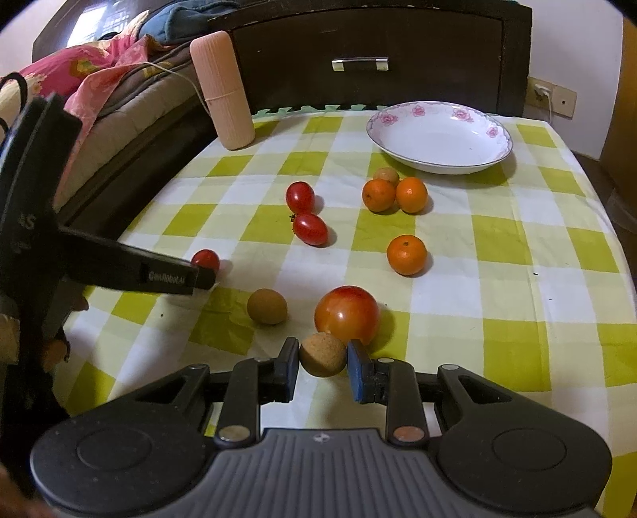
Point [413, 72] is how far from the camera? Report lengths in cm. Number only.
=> 37.9
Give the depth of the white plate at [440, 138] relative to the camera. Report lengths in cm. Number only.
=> 34.4
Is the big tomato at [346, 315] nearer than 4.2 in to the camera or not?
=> No.
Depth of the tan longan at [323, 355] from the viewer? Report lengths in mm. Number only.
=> 136
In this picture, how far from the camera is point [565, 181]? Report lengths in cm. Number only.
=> 26.7
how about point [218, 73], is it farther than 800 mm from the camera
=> No.
